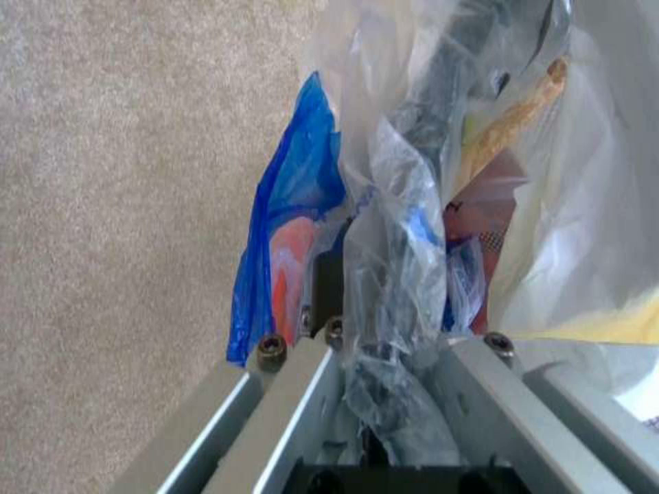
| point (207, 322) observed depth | 41.6 cm. |
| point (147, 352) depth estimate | 38.4 cm. |
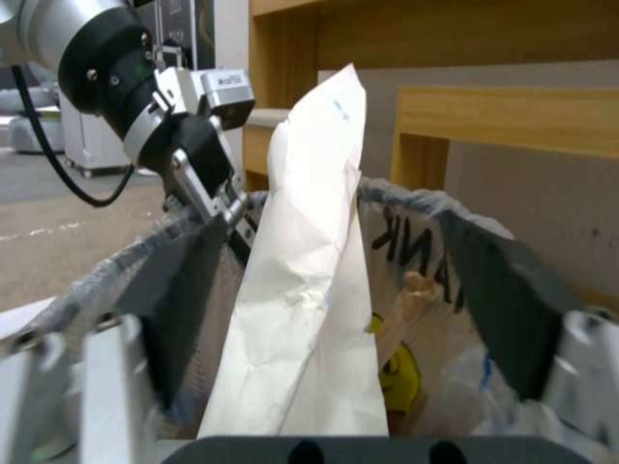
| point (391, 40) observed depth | 122.8 cm. |
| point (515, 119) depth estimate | 64.7 cm. |
